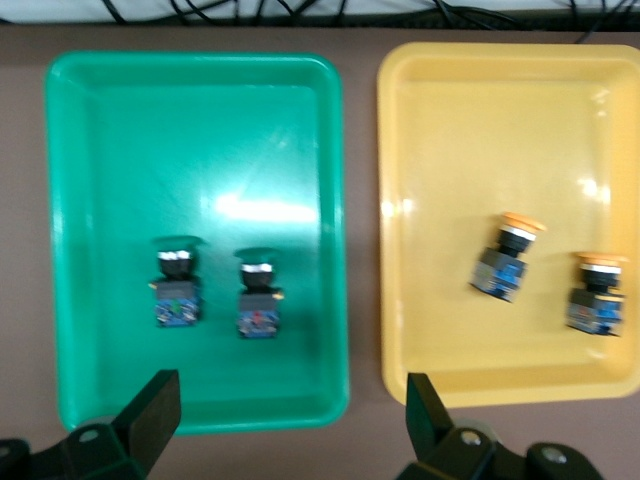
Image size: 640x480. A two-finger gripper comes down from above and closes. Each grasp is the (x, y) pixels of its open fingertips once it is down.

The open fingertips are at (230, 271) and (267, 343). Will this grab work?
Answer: Yes

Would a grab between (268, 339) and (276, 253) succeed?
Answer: Yes

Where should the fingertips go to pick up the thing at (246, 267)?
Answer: [[229, 294], [293, 295]]

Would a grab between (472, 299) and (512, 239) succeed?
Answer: No

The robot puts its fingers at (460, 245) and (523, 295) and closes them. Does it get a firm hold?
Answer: Yes

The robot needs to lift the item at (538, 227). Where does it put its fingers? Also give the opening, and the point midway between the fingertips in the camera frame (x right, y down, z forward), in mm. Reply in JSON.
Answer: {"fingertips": [[480, 297], [515, 211]], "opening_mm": 90, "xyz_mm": [171, 12, 374]}

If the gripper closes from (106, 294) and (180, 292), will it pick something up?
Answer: No

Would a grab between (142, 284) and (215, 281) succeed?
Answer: Yes

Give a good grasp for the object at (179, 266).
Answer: [[147, 289], [211, 283]]

